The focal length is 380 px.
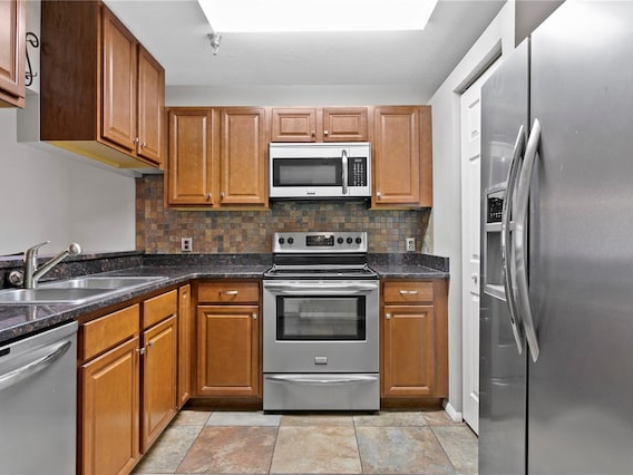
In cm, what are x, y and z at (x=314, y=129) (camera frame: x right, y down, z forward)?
(-1, -79, 282)

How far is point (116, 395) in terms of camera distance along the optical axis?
1.53 metres

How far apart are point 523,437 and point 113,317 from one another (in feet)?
4.78

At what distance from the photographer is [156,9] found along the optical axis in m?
1.96

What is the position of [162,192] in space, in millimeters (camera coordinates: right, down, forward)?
(-1239, -363, 3078)

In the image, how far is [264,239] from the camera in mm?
3086

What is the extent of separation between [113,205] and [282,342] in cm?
170

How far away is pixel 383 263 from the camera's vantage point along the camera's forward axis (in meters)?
3.07

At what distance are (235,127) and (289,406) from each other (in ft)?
6.46

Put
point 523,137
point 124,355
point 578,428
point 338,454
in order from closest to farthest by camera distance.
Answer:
point 578,428 → point 523,137 → point 124,355 → point 338,454

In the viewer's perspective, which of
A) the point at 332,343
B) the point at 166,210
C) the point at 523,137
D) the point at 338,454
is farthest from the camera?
the point at 166,210

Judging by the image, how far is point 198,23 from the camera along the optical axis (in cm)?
210

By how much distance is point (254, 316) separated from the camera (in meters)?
2.53

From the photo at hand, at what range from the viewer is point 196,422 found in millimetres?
2380

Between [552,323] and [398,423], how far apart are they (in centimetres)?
172

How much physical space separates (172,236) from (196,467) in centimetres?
174

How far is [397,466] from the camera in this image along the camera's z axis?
6.20 ft

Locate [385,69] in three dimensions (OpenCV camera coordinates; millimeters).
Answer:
(478, -1169, 2663)

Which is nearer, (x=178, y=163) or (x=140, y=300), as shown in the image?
(x=140, y=300)

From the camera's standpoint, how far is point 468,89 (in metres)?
2.31

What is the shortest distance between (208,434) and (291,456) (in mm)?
550

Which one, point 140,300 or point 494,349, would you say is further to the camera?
point 140,300

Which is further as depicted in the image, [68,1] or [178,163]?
[178,163]
